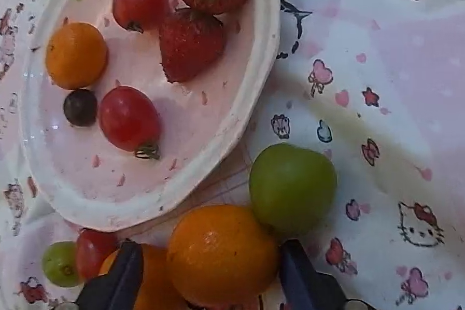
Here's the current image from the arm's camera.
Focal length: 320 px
Which side should I shove the mandarin at [159, 303] from, left or right, so it slides out of the frame across the more distant side edge?
Options: left | right
Answer: left
Swinging the camera to the left, is the mandarin at [159, 303] lost from view earlier or later than the middle of the current shot?
Options: earlier | later
Answer: later
